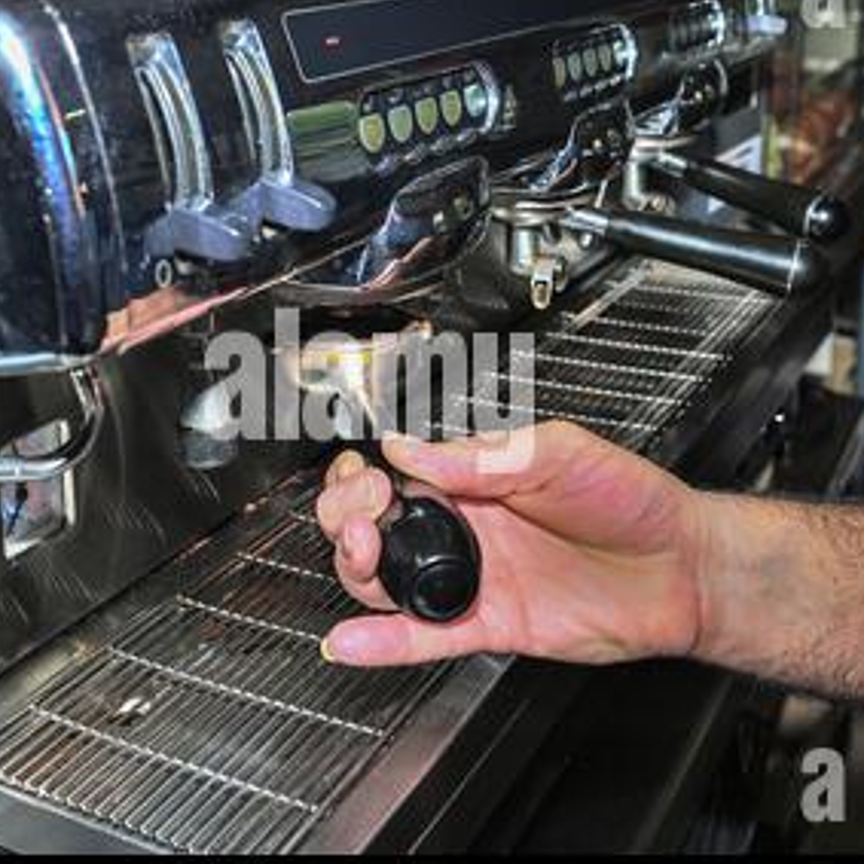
Where along the depth axis is the drip tray seen at column 261, row 618, counting from the camera (m)?

1.43

